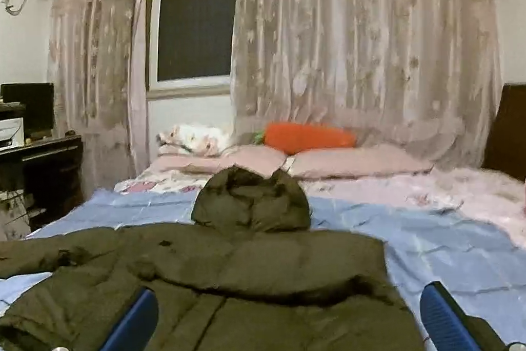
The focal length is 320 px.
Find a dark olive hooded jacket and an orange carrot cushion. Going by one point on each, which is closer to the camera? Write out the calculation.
Dark olive hooded jacket: pixel (245, 314), depth ≈ 41.0 cm
Orange carrot cushion: pixel (311, 135), depth ≈ 165.8 cm
Comparison: 41.0 < 165.8
Closer to the camera: dark olive hooded jacket
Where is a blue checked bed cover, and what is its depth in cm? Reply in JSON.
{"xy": [476, 284], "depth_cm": 51.3}
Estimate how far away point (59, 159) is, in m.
1.592
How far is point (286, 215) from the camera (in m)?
0.716
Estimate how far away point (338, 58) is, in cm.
163.4
